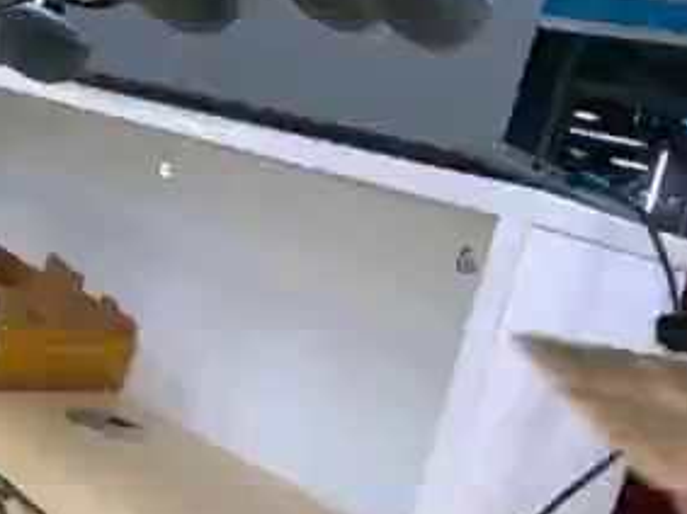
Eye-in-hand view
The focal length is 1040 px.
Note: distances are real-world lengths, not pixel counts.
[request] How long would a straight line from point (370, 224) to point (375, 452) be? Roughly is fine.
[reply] approximately 17 cm
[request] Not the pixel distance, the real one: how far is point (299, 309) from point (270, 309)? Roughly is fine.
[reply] approximately 3 cm
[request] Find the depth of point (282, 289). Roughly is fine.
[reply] approximately 81 cm
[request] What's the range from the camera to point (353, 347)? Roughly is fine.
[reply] approximately 77 cm
